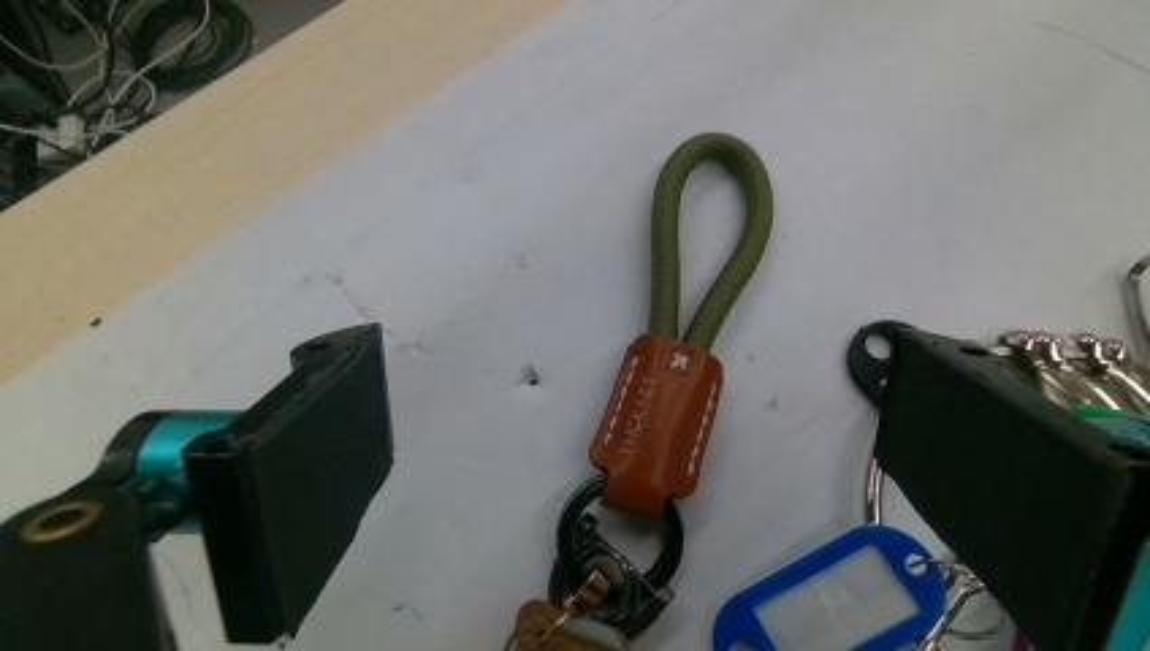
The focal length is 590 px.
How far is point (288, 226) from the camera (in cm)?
16.7
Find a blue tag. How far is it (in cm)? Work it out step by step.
Position in the image: (855, 598)
Edge pixels: (752, 587), (945, 587)
Apparent span = 945 - 752 = 193 px
Physical span ~ 3.7 cm
Depth = focal length * physical span / apparent span = 590 * 3.7 / 193 = 11.3 cm
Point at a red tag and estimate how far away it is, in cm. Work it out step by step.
Position in the image: (649, 446)
Edge pixels: (629, 512), (682, 344)
Apparent span = sqrt((682 - 629)**2 + (512 - 344)**2) = 176 px
Physical span ~ 3.8 cm
Depth = focal length * physical span / apparent span = 590 * 3.8 / 176 = 12.7 cm
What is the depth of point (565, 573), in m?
0.123
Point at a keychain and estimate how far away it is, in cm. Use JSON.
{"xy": [608, 598], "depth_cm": 12.0}
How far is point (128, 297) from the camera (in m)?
0.165
